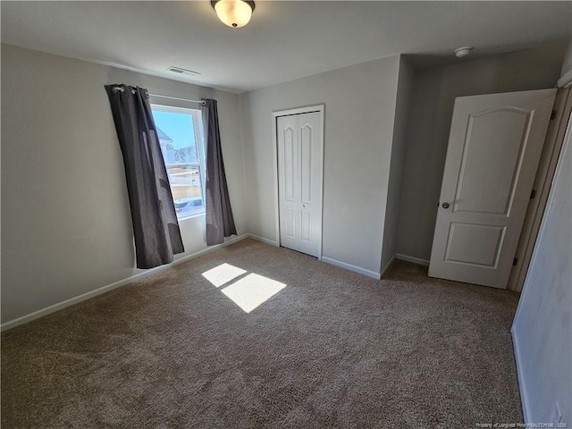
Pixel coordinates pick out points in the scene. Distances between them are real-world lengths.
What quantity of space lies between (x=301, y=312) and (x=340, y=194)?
144cm

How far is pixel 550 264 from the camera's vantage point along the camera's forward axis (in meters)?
1.43

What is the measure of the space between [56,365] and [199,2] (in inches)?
106

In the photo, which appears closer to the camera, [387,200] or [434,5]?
[434,5]

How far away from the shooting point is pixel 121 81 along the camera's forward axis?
242cm

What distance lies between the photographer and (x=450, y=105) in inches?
100

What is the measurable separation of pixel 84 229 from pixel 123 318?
1007mm

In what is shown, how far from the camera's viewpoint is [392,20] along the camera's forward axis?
5.16ft

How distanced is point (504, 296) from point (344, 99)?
2653mm

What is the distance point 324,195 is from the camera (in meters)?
2.97

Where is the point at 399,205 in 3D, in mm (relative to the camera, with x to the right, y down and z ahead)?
(1473, -122, 3000)

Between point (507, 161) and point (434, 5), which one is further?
point (507, 161)

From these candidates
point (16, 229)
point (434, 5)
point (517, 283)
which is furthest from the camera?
point (517, 283)

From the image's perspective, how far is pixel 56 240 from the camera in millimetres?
2219

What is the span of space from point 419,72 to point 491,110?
872mm

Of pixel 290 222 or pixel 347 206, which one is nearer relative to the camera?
pixel 347 206

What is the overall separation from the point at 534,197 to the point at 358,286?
189 centimetres

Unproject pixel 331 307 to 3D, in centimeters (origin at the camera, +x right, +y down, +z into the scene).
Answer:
(44, 92, 227)

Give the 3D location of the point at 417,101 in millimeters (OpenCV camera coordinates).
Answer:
(1545, -1325, 2699)

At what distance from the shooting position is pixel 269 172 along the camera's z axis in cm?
354

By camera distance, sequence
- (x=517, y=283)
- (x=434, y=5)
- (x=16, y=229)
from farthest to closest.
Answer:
(x=517, y=283)
(x=16, y=229)
(x=434, y=5)

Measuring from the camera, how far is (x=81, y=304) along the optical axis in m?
2.39

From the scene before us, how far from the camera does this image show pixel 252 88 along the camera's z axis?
3281mm
